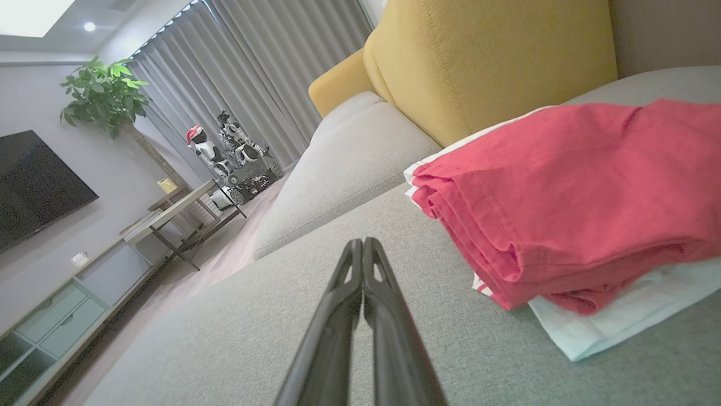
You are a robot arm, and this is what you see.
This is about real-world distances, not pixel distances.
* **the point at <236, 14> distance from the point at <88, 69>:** 160 cm
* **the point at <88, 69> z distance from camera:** 255 cm
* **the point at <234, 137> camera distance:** 331 cm
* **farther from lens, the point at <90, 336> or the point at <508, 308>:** The point at <90, 336>
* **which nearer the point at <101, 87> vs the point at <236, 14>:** The point at <101, 87>
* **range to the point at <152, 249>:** 243 cm
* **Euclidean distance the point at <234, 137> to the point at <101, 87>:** 128 cm
